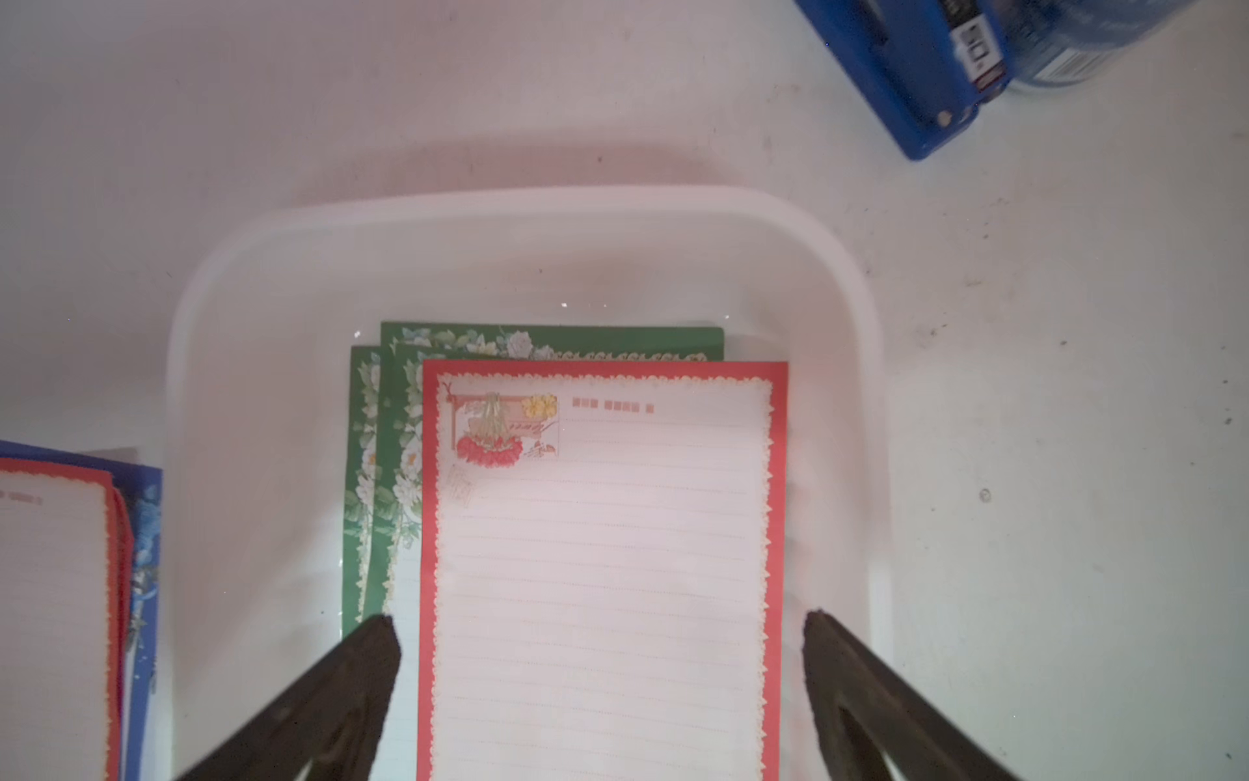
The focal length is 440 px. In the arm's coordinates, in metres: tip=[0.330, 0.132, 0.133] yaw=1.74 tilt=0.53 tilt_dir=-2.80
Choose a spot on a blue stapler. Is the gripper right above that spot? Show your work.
Blue stapler: at (921, 53)
Going straight down, the gripper lands at: (629, 518)
Offset right in the picture ≈ 0.124 m
Offset up in the picture ≈ 0.189 m
Picture right, in the arm's axes = (cos(yaw), sin(yaw)) = (cos(1.74), sin(1.74)) = (-0.168, 0.986)
Picture up, in the arm's axes = (-sin(yaw), cos(yaw)) = (-0.986, -0.168)
Move = offset right · picture right + offset up · picture up = 0.124 · (-0.168, 0.986) + 0.189 · (-0.986, -0.168) = (-0.207, 0.091) m
New position = tip + move = (0.330, 0.132) + (-0.207, 0.091) = (0.123, 0.223) m
Distance to move = √((-0.207)² + 0.091²) = 0.226 m
Lined up (within 0.02 m)? 0.226 ≥ 0.02, so no
